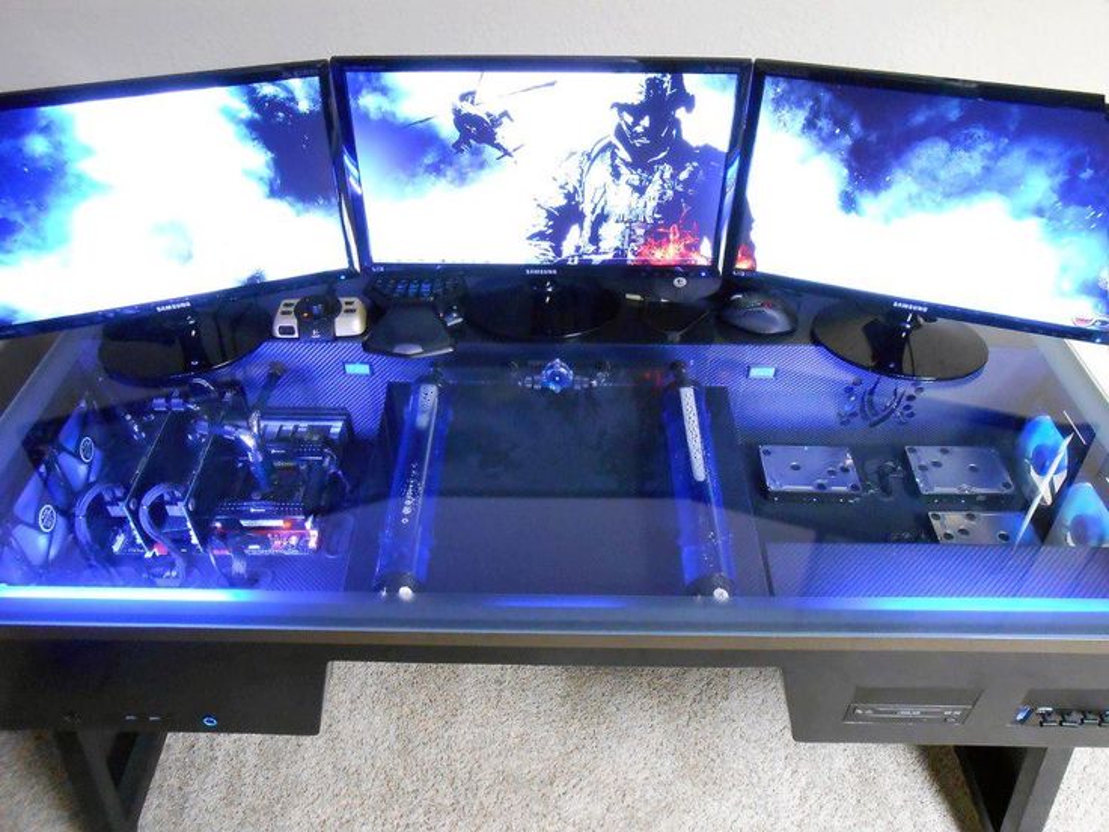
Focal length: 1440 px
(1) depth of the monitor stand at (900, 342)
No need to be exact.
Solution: 2.1 meters.
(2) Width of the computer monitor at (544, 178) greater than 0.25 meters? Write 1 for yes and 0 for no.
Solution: 1
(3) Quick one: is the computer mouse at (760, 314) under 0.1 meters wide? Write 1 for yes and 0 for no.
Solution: 1
